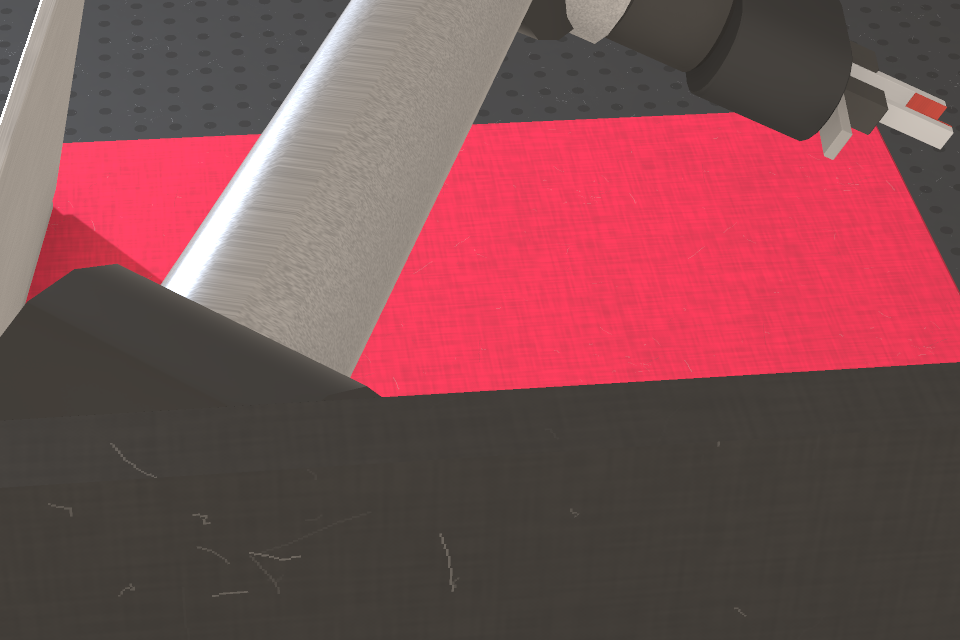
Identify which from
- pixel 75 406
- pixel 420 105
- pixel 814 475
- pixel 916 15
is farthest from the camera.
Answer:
pixel 916 15

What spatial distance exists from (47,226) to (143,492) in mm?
884

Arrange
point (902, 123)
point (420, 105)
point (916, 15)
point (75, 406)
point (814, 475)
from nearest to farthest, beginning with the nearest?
1. point (814, 475)
2. point (75, 406)
3. point (420, 105)
4. point (902, 123)
5. point (916, 15)

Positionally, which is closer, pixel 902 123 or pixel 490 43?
pixel 490 43

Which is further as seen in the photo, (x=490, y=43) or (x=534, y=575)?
(x=490, y=43)

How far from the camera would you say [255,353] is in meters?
0.652

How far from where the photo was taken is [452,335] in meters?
1.237

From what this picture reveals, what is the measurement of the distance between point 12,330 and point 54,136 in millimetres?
577

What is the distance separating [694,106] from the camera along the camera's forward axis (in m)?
2.602

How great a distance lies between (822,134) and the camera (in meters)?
1.106

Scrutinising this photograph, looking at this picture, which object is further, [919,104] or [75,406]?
[919,104]

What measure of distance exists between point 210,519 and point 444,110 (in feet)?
1.418

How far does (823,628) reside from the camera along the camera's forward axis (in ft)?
1.609

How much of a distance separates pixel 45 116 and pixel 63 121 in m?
0.142

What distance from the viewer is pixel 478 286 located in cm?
127.3

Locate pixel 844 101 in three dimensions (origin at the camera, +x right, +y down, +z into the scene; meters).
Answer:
(0.178, -0.107, 1.108)

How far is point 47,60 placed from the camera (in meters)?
1.070

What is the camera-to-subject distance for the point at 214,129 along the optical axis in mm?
2530

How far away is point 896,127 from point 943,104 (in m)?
0.037

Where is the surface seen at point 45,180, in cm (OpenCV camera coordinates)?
(-23.3, -7.5, 121.9)

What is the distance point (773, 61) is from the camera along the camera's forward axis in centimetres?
108.7

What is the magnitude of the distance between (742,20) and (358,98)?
31.5cm

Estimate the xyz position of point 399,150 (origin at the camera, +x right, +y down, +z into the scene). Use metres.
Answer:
(-0.029, -0.061, 0.813)
